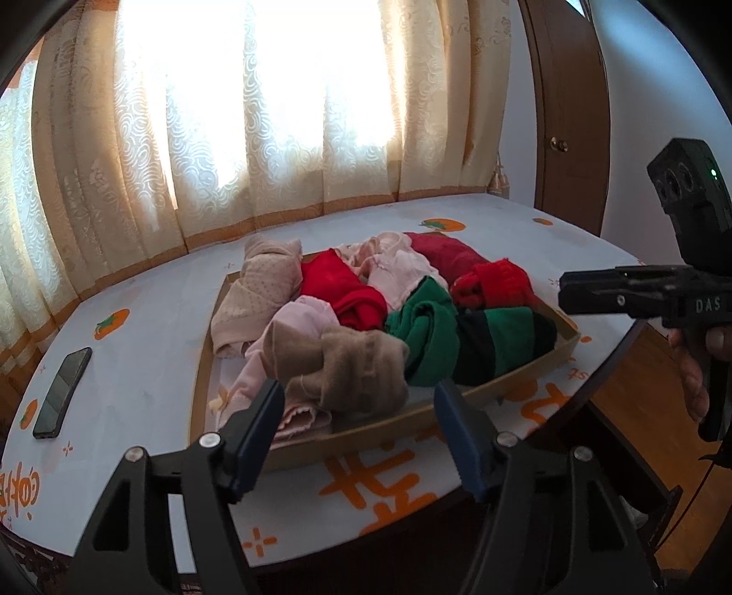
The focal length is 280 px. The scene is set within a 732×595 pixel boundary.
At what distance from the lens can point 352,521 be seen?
12.2 cm

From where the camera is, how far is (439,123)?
52.4cm

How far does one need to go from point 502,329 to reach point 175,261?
0.581 meters

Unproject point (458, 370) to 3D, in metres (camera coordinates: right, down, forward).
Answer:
(0.070, 0.041, 0.181)

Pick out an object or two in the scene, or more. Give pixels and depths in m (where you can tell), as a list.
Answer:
- bench (151, 321): 0.309 m
- black phone (62, 394)
- shallow cardboard drawer (526, 373): 0.170 m

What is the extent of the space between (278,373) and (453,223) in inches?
17.42

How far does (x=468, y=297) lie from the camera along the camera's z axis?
204mm

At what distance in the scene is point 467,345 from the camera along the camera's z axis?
0.179 meters

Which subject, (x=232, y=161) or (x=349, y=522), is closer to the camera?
(x=349, y=522)

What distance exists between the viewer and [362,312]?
201mm

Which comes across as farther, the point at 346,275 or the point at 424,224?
the point at 424,224

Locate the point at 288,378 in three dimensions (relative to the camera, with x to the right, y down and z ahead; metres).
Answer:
(-0.040, 0.039, 0.158)

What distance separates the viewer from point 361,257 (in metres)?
0.286

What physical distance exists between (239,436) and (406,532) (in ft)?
0.386

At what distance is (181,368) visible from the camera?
0.232 meters

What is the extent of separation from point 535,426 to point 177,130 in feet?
2.107

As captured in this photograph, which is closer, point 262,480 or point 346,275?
point 262,480

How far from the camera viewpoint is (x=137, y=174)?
35.7 cm
